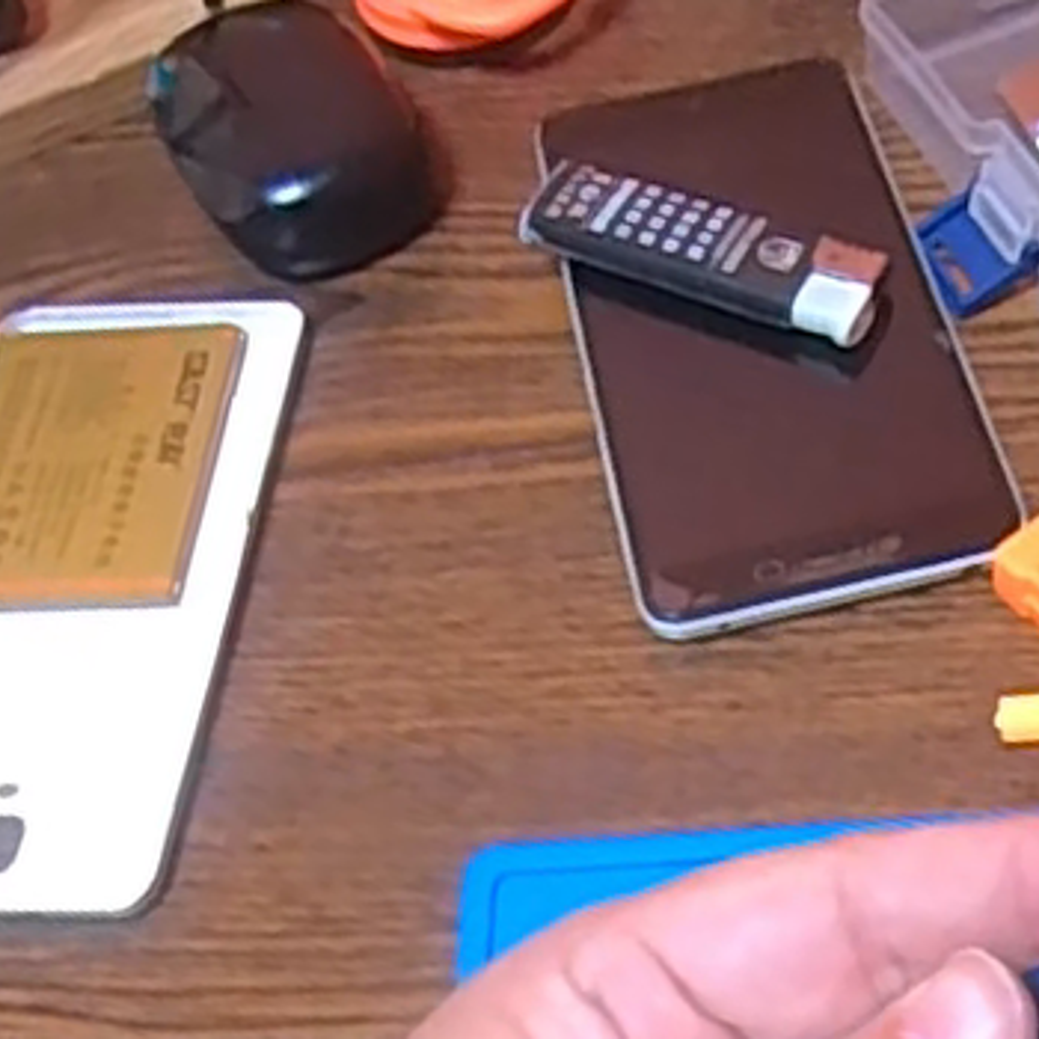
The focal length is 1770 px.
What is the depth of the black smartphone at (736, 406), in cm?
37.6
